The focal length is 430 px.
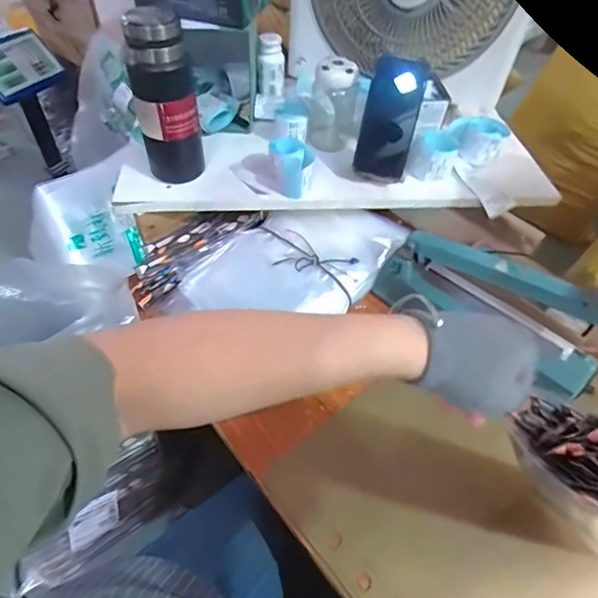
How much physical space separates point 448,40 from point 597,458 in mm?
709

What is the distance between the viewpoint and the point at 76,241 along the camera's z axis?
0.978m

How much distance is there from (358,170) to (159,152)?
0.976 ft

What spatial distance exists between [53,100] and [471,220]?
1377mm

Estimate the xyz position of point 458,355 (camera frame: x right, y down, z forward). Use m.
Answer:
(0.100, 0.035, 0.267)

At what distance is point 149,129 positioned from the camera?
0.578m

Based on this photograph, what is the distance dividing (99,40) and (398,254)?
110.0 centimetres

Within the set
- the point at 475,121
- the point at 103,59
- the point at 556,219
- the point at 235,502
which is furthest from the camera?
the point at 556,219

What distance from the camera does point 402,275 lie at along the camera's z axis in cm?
63.3

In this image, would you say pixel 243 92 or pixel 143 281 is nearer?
pixel 143 281

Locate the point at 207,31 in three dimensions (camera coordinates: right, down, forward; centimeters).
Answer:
(-13.9, -40.5, 64.9)

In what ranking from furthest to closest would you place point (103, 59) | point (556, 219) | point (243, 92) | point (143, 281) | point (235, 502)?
point (556, 219) > point (103, 59) > point (243, 92) > point (143, 281) > point (235, 502)

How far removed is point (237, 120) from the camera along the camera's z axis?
2.508 feet

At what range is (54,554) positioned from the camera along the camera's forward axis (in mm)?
703

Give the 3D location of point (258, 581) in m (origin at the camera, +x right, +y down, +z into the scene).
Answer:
(-0.047, 0.330, 0.500)

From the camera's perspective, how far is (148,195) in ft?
2.095

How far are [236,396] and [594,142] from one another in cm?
146.7

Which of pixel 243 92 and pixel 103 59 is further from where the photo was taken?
pixel 103 59

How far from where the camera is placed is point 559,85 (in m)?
1.240

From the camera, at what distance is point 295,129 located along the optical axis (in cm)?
69.0

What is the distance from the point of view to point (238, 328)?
26.7cm

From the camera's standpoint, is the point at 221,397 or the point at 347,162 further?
the point at 347,162

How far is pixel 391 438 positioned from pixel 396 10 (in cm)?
65.2
